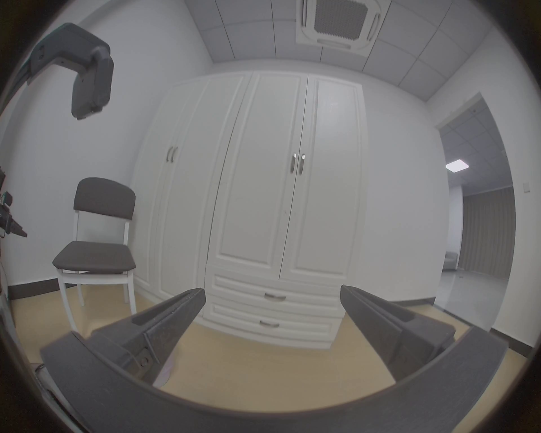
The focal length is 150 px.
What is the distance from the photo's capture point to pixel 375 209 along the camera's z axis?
119.1cm

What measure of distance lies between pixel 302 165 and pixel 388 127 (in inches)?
56.39

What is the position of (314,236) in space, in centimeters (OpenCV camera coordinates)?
(21.4, 9.8, 70.3)

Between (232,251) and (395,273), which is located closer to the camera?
(232,251)

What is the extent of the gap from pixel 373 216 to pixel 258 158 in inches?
45.34

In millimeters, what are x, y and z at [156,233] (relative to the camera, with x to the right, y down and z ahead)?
(-726, 110, 782)

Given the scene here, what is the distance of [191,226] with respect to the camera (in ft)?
2.493

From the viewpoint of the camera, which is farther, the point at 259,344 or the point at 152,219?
the point at 152,219

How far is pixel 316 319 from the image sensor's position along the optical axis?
0.677 m

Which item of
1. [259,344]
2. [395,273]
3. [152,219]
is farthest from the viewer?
[395,273]

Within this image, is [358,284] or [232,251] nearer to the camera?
[232,251]

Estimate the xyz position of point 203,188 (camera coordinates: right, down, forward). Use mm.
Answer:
(-378, -158, 763)

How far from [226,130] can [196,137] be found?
0.672 ft

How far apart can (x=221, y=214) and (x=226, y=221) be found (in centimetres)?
4.8

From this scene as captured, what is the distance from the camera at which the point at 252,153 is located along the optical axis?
747 mm

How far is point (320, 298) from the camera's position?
26.80 inches

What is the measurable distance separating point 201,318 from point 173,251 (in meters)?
0.447

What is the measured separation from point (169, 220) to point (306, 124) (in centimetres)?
98.0

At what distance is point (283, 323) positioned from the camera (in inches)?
27.18

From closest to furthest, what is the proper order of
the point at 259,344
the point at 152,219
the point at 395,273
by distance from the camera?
the point at 259,344 → the point at 152,219 → the point at 395,273

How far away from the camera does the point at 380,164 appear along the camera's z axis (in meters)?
1.193

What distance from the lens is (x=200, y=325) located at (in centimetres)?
73.4

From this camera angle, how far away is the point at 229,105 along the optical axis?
778 millimetres
